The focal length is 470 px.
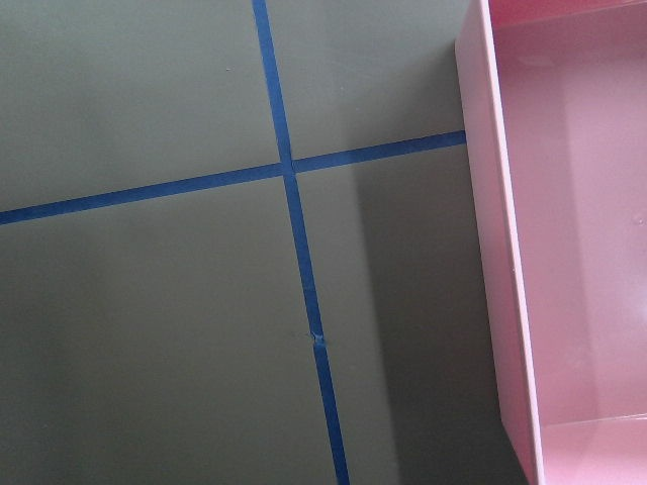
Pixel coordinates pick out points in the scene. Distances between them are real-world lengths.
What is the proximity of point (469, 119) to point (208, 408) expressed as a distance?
11.69 inches

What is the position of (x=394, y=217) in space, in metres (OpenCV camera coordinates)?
(0.053, -0.021, 0.354)

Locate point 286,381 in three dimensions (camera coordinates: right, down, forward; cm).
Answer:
(-3.0, 10.8, 37.4)

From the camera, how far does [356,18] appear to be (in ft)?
1.115

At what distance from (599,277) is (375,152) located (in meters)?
0.189

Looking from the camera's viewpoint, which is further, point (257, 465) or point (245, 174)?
point (257, 465)

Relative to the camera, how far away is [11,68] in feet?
1.185

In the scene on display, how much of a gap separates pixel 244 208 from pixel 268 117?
7.1 cm

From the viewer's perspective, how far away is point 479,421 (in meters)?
0.367

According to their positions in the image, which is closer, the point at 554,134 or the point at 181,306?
the point at 554,134

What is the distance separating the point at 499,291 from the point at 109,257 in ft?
0.957

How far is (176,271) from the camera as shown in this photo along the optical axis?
37.0 cm

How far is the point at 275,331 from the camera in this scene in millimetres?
370

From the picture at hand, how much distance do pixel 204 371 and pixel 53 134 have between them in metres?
0.220

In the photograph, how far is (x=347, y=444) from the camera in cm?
37.6

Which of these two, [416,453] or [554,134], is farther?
[416,453]

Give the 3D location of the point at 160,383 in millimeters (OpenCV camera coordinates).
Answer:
(-133, 112, 381)

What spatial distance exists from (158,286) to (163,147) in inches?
4.29

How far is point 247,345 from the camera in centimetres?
37.3

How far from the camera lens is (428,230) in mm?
353

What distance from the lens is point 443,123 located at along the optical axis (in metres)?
0.344
